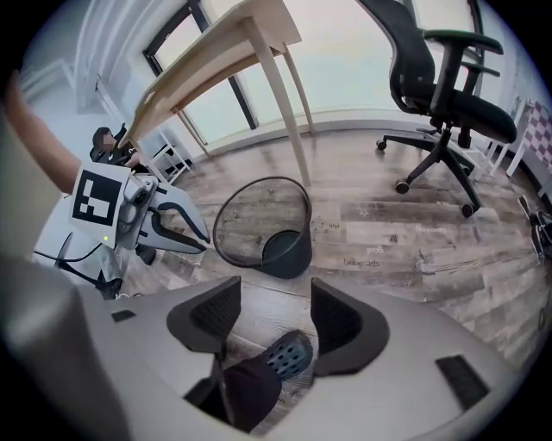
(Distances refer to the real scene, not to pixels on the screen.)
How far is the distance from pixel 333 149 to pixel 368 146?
0.818 feet

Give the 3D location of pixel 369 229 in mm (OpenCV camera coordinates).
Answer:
(348, 48, 439)

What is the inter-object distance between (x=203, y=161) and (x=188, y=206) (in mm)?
1692

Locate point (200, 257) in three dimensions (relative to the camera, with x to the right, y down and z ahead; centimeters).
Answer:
(-39.9, 21.0, 59.2)

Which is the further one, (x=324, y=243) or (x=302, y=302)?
(x=324, y=243)

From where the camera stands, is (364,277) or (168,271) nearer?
(364,277)

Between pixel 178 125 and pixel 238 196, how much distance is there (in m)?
1.458

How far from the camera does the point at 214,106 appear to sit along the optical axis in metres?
1.208

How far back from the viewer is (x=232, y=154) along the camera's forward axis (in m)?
1.248

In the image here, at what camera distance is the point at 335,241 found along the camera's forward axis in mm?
458

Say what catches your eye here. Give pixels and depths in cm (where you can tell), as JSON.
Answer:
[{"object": "office chair", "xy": [448, 94]}, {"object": "wastebasket", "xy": [267, 228], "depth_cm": 58.5}, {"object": "black shoe", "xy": [284, 353]}, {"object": "wooden table leg", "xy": [278, 94]}]

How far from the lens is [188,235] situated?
2.356ft

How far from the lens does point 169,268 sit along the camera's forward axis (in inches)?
24.10

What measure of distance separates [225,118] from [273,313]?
1.936m

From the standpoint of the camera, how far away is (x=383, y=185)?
20.54 inches

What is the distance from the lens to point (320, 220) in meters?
0.529

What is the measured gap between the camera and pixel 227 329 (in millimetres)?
65

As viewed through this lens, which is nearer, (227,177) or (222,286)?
(222,286)
